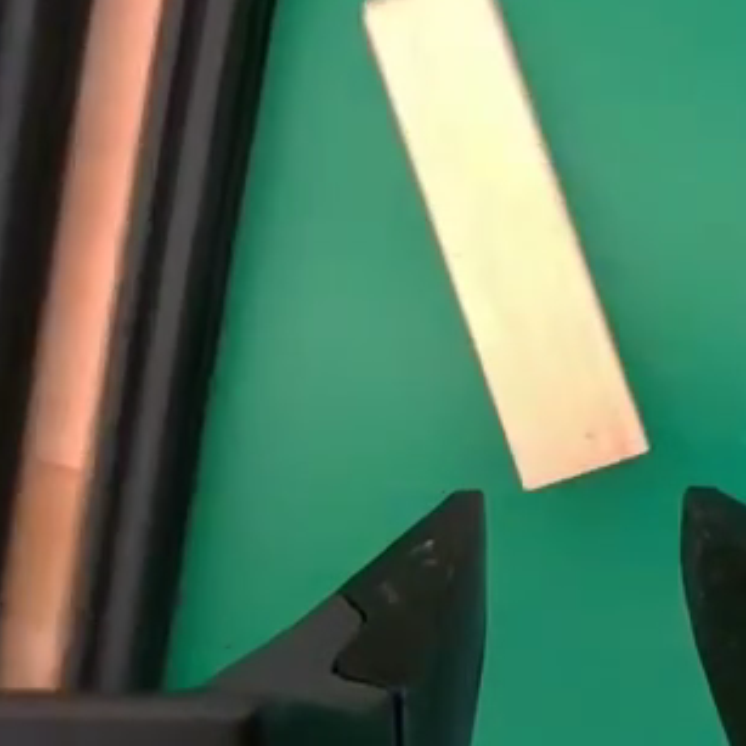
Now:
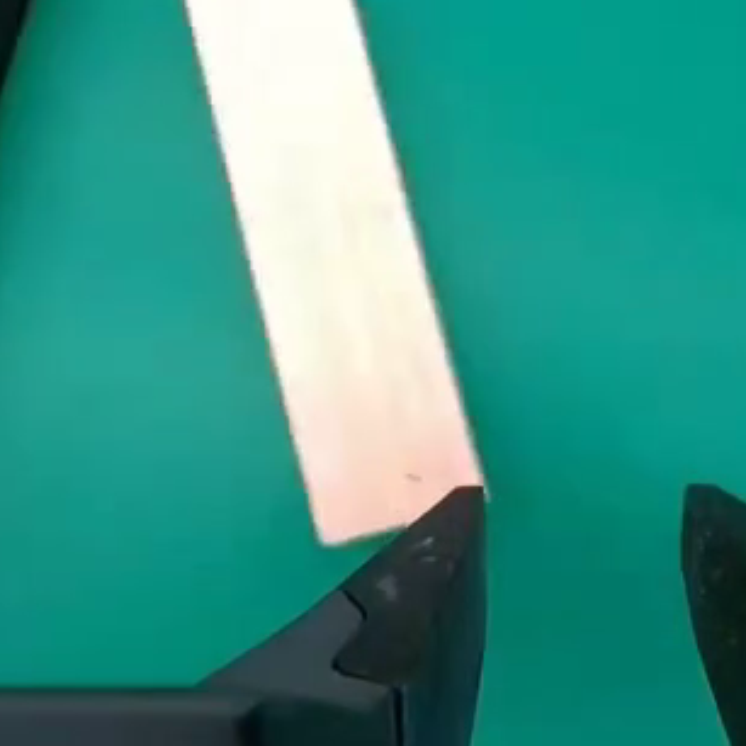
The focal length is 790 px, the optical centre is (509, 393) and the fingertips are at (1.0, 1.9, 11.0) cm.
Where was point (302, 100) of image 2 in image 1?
[480, 130]
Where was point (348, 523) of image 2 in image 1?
[542, 474]
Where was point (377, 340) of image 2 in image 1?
[549, 322]
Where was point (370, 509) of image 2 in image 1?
[558, 462]
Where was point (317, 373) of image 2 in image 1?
[504, 350]
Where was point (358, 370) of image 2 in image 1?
[536, 347]
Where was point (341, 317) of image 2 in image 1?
[528, 304]
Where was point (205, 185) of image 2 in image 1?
[408, 198]
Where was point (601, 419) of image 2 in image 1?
[745, 375]
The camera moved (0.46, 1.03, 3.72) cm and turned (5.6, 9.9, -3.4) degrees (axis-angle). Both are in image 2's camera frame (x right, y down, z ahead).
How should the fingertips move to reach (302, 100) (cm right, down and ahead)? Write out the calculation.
Match in image 1: (480, 130)
Lens distortion: small
Corrected for the turn = (480, 130) rotated by (-5.6, -9.9, 3.4) degrees = (357, 204)
Parallax in y = 204 − 100 = 104 px
Pixels from centre = 204 − 393 = -189 px
Depth = (focal length × move down − pixels from centre × move ahead) / parallax = (790 × 1.03 − (-189) × 3.72) / 104 = (813.7 − (-703.08)) / 104 = 1516.78 / 104 = 14.6 cm
Right of the camera = (x − centre x) × depth / focal length = (302 − 509) × 14.6 / 790 = -3.8 cm
Down from the camera = (y − centre y) × depth / focal length = (100 − 393) × 14.6 / 790 = -5.4 cm
From the fingertips = (right, down, depth) − fingertips = (-3.8, -5.4, 14.6) − (1.0, 1.9, 11.0) = (-4.8, -7.3, 3.6) cm
If I closed now, would that point be between the fingertips? no
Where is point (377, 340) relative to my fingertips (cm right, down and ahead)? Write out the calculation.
Match in image 1: (549, 322)
Lens distortion: small
Corrected for the turn = (549, 322) rotated by (-5.6, -9.9, 3.4) degrees = (414, 398)
Parallax in y = 398 − 340 = 58 px
Pixels from centre = 398 − 393 = 5 px
Depth = (focal length × move down − pixels from centre × move ahead) / parallax = (790 × 1.03 − 5 × 3.72) / 58 = (813.7 − 18.6) / 58 = 795.1 / 58 = 13.7 cm
Right of the camera = (x − centre x) × depth / focal length = (377 − 509) × 13.7 / 790 = -2.3 cm
Down from the camera = (y − centre y) × depth / focal length = (340 − 393) × 13.7 / 790 = -0.9 cm
From the fingertips = (right, down, depth) − fingertips = (-2.3, -0.9, 13.7) − (1.0, 1.9, 11.0) = (-3.3, -2.8, 2.7) cm
If I closed now, would that point be between the fingertips? no
